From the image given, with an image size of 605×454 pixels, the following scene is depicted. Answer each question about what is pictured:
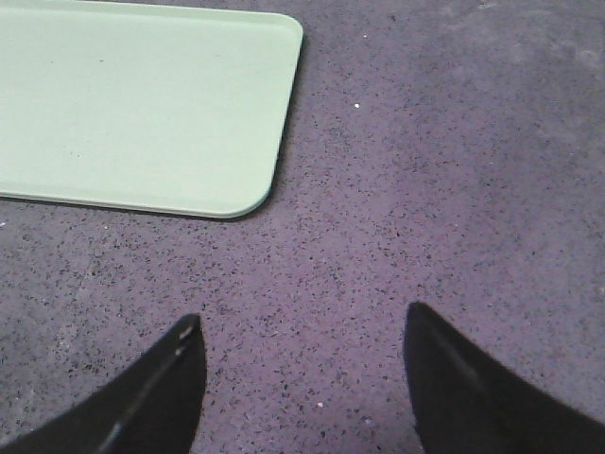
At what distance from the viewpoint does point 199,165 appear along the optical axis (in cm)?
37.9

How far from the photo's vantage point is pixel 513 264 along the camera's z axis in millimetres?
324

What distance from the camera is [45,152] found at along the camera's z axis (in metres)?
0.39

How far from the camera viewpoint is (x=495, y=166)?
1.245 feet

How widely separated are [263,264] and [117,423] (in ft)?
0.84

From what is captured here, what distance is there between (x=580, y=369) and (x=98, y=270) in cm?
31.5

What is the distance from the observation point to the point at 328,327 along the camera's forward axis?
29.7 centimetres

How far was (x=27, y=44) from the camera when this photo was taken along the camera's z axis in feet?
1.57

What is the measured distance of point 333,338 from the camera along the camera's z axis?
0.29 metres

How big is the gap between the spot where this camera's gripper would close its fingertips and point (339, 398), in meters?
0.17

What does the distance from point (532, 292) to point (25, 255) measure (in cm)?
35.0

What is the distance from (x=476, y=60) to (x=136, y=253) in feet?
1.21

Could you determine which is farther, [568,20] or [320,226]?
[568,20]

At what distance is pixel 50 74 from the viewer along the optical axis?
0.45 m

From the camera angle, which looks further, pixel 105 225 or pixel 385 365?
pixel 105 225

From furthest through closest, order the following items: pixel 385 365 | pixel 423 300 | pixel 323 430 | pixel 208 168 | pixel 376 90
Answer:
pixel 376 90
pixel 208 168
pixel 423 300
pixel 385 365
pixel 323 430

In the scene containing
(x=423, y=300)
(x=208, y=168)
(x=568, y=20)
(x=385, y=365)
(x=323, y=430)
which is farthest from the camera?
(x=568, y=20)

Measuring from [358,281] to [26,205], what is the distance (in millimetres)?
257

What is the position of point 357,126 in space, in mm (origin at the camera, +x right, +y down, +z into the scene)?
(51, -79, 410)

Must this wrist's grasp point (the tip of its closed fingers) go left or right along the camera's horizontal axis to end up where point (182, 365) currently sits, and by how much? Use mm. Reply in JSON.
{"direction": "left", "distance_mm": 26}

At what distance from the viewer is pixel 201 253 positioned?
0.33 metres

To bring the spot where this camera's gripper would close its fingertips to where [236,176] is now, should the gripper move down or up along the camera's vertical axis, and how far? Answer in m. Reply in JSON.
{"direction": "up", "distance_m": 0.064}

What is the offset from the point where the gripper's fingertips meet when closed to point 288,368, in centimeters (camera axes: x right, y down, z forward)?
(-1.0, 6.0, 16.5)

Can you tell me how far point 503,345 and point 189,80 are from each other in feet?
1.14

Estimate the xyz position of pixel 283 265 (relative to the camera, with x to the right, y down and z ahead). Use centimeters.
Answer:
(-1.2, 3.4, 32.5)

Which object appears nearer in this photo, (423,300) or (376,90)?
(423,300)

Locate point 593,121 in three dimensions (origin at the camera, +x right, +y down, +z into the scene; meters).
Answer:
(0.256, -0.083, 0.410)
